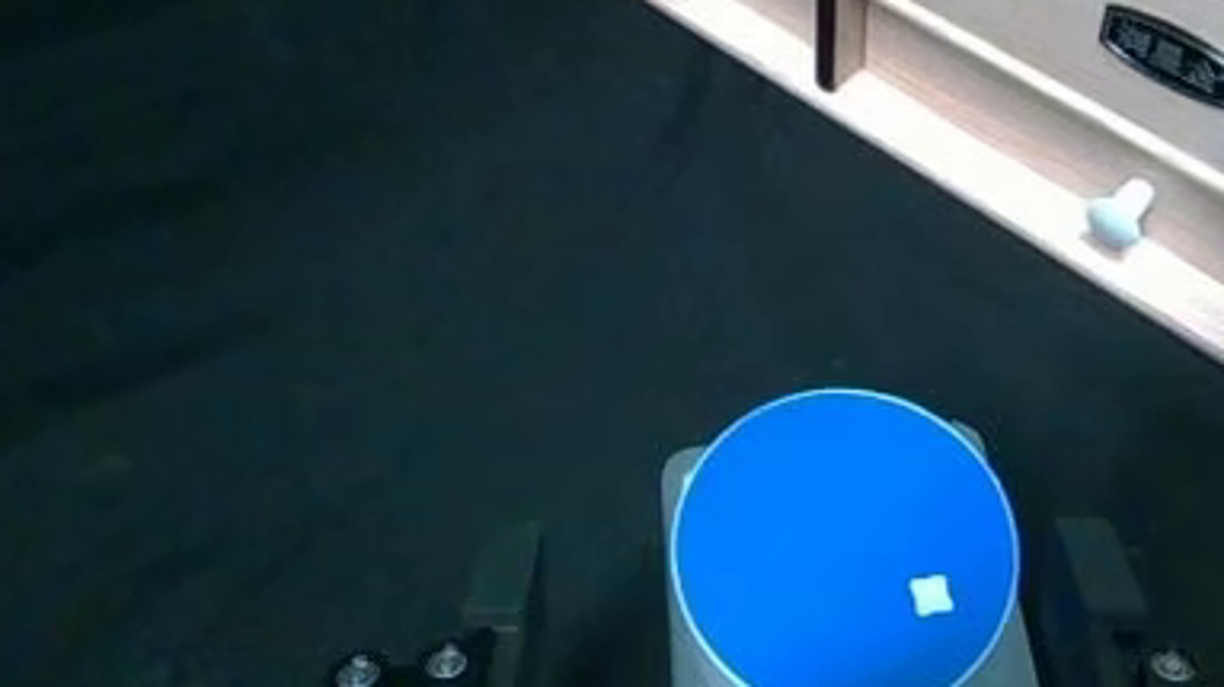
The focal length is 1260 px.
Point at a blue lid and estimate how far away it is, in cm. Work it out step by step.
Pixel: (845, 538)
Opposite edges: (672, 555), (1017, 555)
Apparent size = 1017 − 672 = 345 px
Physical size ≈ 5.2 cm
Distance = focal length × physical size ÷ apparent size = 1260 × 5.2 ÷ 345 = 19.0 cm
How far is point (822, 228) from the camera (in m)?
0.30
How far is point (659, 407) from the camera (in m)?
0.27
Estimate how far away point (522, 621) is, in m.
0.14
